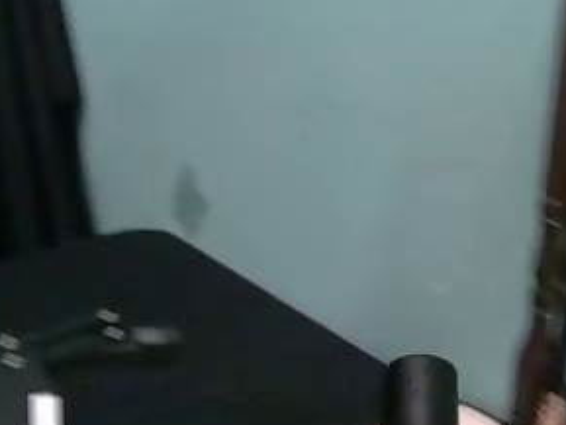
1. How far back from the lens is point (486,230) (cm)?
44.9 cm.
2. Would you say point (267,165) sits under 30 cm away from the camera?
No.
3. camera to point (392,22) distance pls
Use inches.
18.9 in.
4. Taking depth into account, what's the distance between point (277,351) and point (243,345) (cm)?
2.8 cm.
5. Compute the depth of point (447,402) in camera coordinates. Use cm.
16.6 cm.
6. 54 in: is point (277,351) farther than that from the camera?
No.
